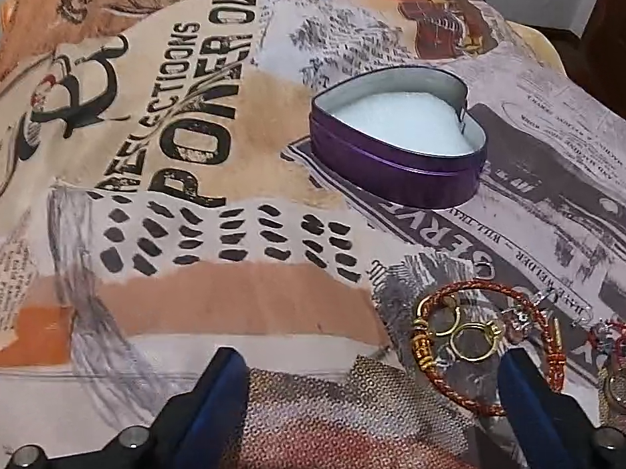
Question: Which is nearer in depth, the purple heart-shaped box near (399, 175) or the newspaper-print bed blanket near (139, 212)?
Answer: the newspaper-print bed blanket

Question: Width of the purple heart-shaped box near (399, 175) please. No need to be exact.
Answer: 4 inches

